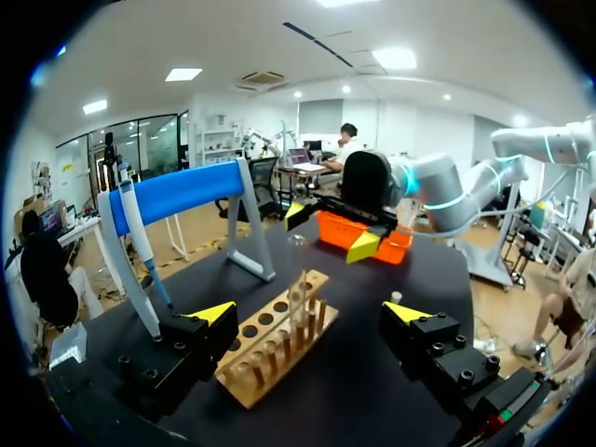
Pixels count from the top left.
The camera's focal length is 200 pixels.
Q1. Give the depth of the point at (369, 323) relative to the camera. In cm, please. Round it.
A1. 34 cm

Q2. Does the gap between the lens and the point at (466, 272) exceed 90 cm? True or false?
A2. False

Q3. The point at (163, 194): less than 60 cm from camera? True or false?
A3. True

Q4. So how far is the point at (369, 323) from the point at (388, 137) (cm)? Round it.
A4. 513 cm

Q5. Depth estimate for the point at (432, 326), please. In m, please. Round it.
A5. 0.06 m

